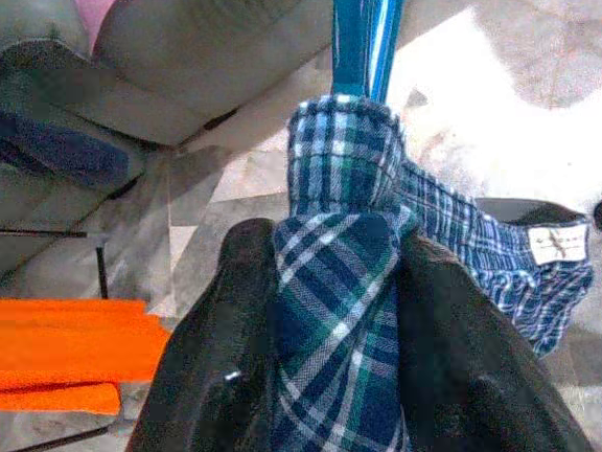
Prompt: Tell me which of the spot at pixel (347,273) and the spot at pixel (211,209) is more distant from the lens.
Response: The spot at pixel (211,209)

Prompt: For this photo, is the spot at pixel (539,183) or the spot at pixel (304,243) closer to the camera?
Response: The spot at pixel (304,243)

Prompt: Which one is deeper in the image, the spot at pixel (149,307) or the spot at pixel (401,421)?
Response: The spot at pixel (149,307)

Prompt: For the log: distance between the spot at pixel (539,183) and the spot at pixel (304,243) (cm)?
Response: 79.7 cm

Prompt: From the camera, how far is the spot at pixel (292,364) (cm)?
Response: 7.5 cm

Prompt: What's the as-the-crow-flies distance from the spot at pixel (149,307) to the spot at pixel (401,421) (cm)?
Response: 112.1 cm

